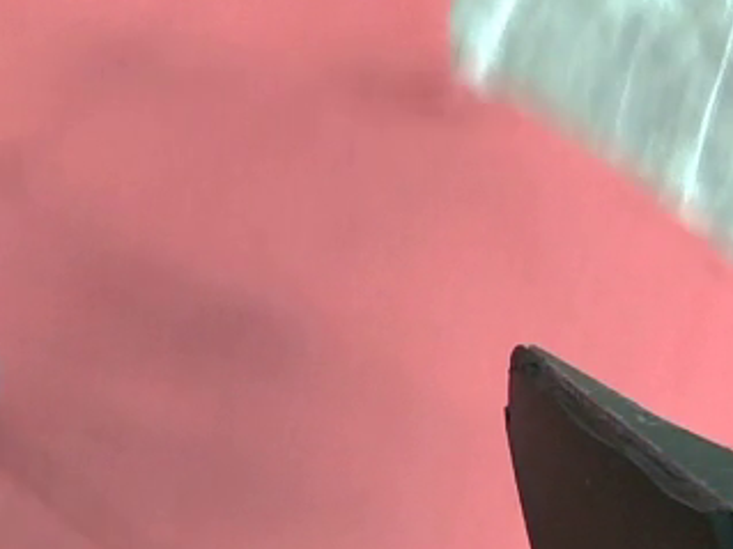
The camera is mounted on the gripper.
[INFO] the surface at <221, 210> to the surface at <281, 145> straight line: 3 centimetres.
[INFO] true distance the surface at <531, 380> to the surface at <552, 313>: 22 centimetres.
[INFO] distance the surface at <610, 279> to the surface at <690, 483>: 28 centimetres.
[INFO] camera depth of the surface at <552, 313>: 36 centimetres.
[INFO] nearer item, the surface at <221, 210> vs the surface at <610, 279>: The surface at <221, 210>.
[INFO] camera range to the surface at <531, 380>: 14 centimetres.
[INFO] camera depth of the surface at <281, 145>: 29 centimetres.
